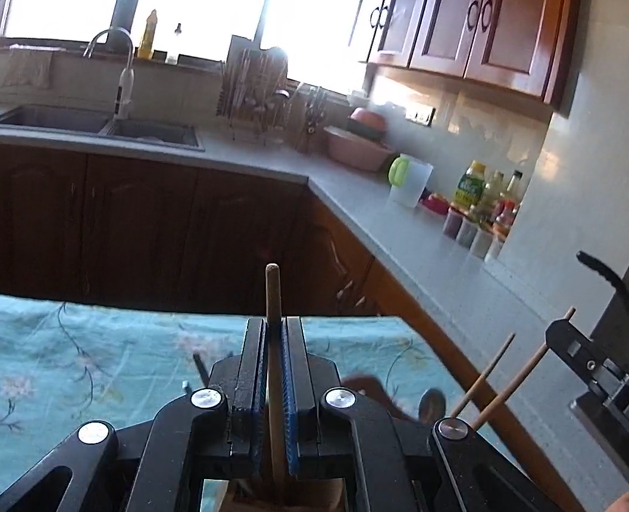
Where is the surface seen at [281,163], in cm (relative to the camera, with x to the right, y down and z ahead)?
(-10.9, -31.5, 122.7)

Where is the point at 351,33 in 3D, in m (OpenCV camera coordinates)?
(0.201, -1.030, 1.489)

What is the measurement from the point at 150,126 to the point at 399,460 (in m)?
1.388

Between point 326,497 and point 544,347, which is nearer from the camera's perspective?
point 544,347

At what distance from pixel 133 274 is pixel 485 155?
1.290 meters

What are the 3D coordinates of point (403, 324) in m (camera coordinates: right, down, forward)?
(0.163, 0.124, 0.647)

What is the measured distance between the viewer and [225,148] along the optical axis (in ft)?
3.977

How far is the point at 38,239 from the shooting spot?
0.936 m

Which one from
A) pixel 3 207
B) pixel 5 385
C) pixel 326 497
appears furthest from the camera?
pixel 3 207

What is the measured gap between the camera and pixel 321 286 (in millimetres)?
1045

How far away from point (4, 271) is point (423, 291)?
1.281m

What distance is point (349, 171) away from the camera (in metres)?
1.462

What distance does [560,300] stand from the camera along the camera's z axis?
2.284 feet

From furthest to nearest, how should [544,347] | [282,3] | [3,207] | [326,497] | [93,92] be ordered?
1. [282,3]
2. [93,92]
3. [3,207]
4. [326,497]
5. [544,347]

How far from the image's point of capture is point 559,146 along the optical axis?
2.319 feet

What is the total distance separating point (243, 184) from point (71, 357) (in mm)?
852

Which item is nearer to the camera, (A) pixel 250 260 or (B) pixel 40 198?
(B) pixel 40 198

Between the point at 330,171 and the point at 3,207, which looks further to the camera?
the point at 330,171

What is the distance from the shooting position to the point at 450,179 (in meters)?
1.322

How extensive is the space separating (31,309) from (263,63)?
122.8 centimetres

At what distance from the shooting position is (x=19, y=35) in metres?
1.056

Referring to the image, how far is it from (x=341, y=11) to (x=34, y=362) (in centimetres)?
188.4

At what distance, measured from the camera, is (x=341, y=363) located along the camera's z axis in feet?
1.641
